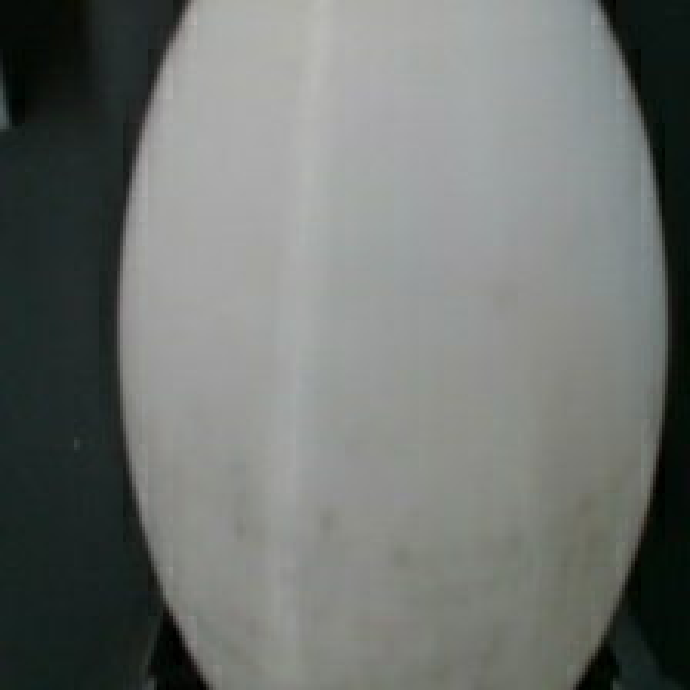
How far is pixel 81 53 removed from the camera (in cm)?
8.8

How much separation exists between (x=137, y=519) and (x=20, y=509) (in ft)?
0.085

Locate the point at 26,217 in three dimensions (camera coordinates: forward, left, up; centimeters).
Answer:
(9.4, 6.2, 1.3)

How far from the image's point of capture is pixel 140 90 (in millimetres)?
88

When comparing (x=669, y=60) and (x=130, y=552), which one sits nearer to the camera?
(x=669, y=60)

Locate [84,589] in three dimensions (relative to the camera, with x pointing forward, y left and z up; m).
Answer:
(0.107, 0.058, -0.031)

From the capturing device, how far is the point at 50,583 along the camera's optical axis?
0.353ft

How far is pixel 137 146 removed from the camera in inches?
3.54

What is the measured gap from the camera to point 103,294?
3.76 inches

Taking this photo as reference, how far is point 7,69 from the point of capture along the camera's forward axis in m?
0.089

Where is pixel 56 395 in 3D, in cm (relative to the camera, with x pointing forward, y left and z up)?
(10.0, 6.0, -0.6)

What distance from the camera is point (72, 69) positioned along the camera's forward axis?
0.089 m

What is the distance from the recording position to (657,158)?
0.084 meters

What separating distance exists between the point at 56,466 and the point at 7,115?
0.040 metres

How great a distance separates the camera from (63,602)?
108mm

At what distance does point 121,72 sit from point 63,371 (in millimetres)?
37

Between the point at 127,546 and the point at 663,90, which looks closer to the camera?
the point at 663,90

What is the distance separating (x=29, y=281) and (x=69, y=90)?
24 millimetres

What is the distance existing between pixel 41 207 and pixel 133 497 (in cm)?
3.7
